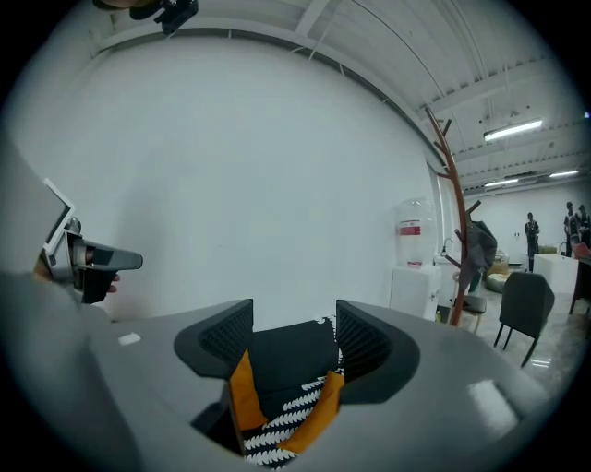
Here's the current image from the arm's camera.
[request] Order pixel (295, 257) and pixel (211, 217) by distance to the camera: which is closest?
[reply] pixel (211, 217)
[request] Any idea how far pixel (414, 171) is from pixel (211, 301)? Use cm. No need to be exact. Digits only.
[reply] 200
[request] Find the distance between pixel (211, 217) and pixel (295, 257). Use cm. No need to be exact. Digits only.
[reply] 37
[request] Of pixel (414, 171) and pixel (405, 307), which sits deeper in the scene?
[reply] pixel (414, 171)
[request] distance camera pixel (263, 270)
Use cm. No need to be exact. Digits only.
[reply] 54
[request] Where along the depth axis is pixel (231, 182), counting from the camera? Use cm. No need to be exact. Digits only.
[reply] 50
